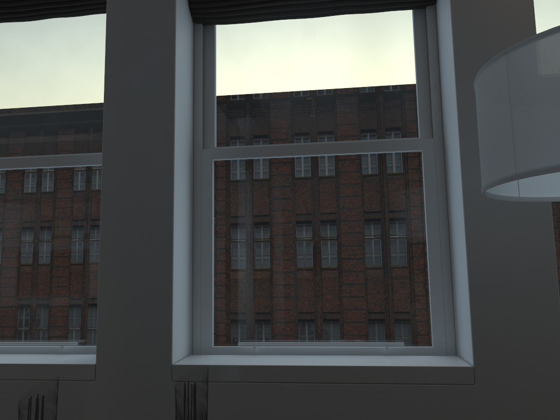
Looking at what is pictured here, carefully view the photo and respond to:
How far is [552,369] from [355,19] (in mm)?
2131

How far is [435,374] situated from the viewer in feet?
7.35

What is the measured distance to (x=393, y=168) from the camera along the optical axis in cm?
271

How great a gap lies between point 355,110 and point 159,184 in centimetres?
119

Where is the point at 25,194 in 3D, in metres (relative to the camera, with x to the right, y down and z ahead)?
(-1.55, -0.09, 2.96)

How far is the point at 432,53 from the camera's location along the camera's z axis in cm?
276

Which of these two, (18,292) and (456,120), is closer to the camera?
(456,120)

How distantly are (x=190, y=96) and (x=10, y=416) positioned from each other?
195 centimetres

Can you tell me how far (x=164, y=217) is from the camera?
2.49 meters

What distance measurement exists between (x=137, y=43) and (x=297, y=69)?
0.92 m

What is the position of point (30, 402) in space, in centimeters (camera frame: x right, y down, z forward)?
(-84, 65, 164)

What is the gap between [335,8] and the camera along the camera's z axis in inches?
111

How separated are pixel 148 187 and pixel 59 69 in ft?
3.92

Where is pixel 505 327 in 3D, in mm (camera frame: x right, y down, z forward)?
(1034, 542, 2229)

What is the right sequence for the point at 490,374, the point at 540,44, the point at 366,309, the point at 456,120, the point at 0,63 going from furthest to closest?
the point at 0,63 → the point at 366,309 → the point at 456,120 → the point at 490,374 → the point at 540,44

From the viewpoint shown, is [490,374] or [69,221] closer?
[490,374]

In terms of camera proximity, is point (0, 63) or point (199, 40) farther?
point (0, 63)

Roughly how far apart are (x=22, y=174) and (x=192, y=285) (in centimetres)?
128

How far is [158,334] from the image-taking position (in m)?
2.42

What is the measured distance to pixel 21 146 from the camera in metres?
3.05

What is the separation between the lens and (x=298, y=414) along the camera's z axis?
2.29 m

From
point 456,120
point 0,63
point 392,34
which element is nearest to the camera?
point 456,120

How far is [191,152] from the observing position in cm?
282
